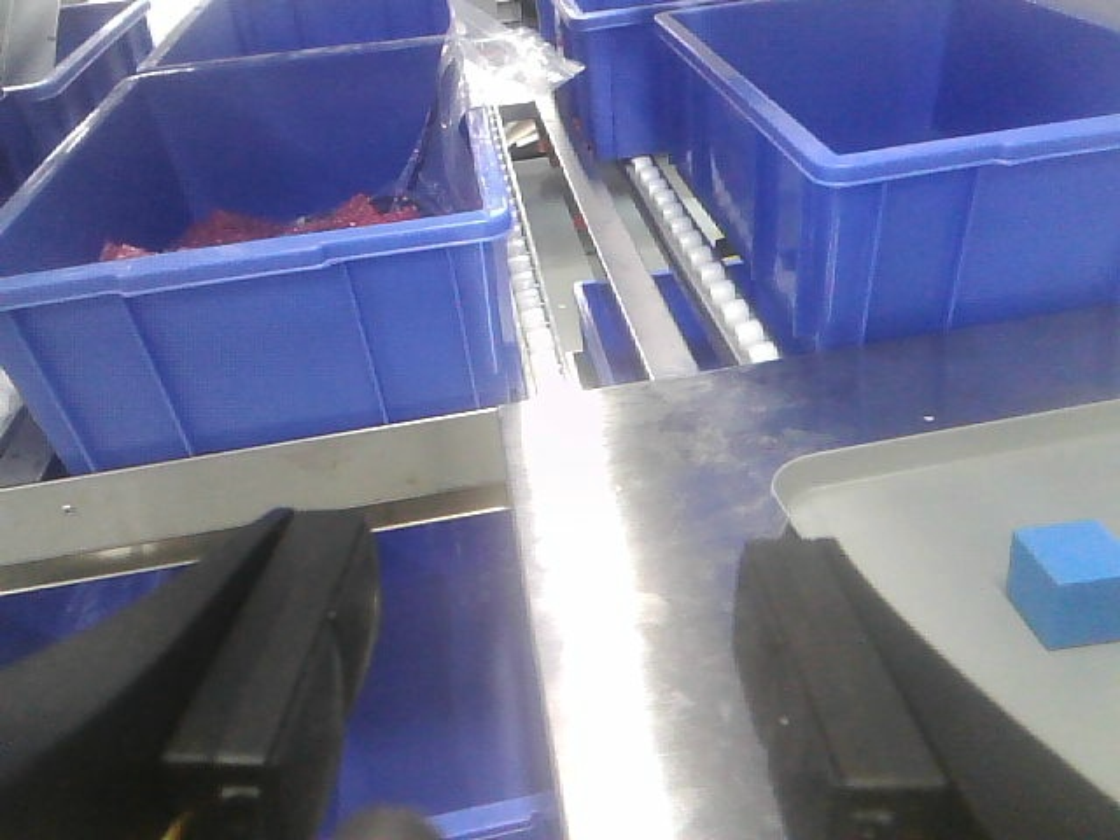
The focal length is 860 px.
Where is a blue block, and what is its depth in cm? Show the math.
Position in the image: (1063, 578)
Opposite edges: (1063, 524), (1063, 646)
Size in pixels = 646 - 524 = 122 px
Actual size ≈ 5.0 cm
Depth = focal length · actual size / size in pixels = 860 · 5.0 / 122 = 35.2 cm
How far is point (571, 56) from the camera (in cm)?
105.3
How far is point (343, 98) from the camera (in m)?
0.936
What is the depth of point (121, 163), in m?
0.807
